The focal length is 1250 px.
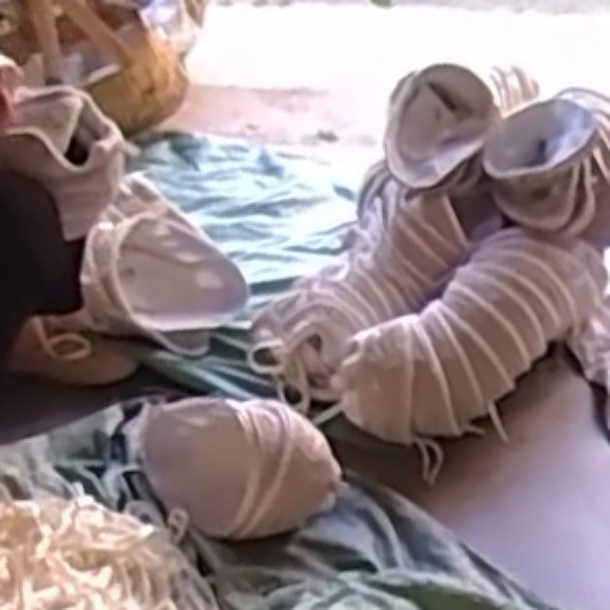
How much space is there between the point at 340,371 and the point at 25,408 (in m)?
0.398

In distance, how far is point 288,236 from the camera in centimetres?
207.0

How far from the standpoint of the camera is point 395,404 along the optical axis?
1515 mm

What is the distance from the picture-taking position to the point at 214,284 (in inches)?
69.77

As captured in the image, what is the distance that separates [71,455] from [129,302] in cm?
25.1

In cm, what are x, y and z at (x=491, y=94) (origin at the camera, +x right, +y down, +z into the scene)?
(27.2, -30.7, 181.7)

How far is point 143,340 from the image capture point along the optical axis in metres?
1.701

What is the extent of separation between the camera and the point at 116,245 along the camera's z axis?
1.678 metres

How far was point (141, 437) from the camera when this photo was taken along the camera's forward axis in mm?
1531

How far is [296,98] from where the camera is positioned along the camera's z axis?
255.4 cm

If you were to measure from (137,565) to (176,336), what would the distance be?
46.6 cm

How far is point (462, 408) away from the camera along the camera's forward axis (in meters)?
1.578

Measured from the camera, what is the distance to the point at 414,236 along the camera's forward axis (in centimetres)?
173.4

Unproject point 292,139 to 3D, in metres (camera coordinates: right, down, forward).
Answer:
(-0.021, -0.315, 2.412)

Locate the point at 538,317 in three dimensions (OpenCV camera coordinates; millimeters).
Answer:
(304, 16, 1602)

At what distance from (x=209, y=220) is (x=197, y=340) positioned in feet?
1.323

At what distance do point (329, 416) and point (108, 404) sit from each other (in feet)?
0.961
